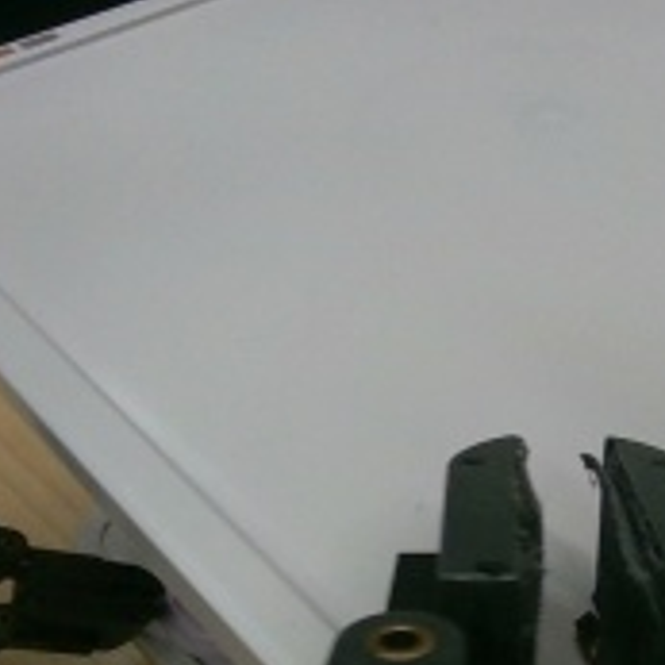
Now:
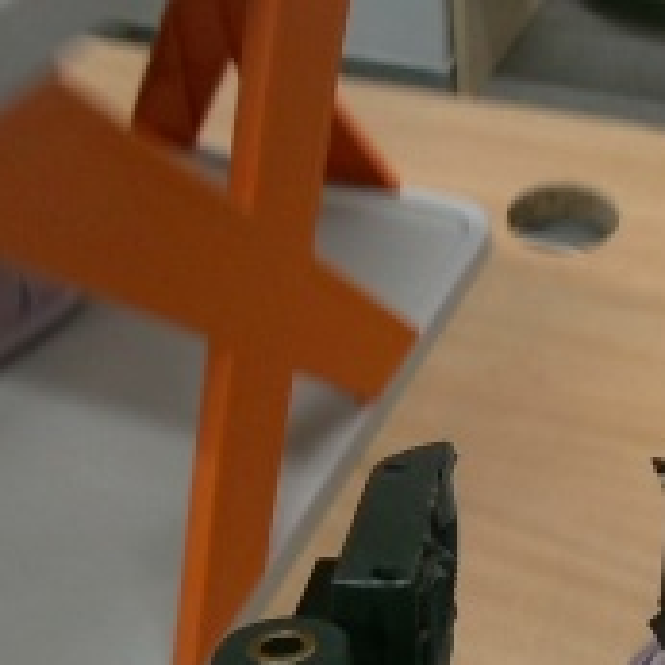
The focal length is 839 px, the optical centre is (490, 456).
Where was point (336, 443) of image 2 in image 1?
out of view
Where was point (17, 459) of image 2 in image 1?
hidden
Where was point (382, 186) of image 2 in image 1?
out of view
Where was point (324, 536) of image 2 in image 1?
out of view
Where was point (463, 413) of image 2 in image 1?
out of view
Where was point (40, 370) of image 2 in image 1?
hidden
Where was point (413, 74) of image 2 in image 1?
out of view
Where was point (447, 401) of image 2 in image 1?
out of view
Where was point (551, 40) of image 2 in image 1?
out of view
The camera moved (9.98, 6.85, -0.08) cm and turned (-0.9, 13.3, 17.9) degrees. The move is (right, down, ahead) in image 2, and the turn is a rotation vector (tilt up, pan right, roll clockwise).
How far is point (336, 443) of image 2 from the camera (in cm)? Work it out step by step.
Same point in image 1: out of view, so can't triangulate
Depth by eye ≈ 27.5 cm
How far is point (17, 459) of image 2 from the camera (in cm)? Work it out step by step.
Same point in image 1: hidden, so can't triangulate
Depth by eye ≈ 27.7 cm
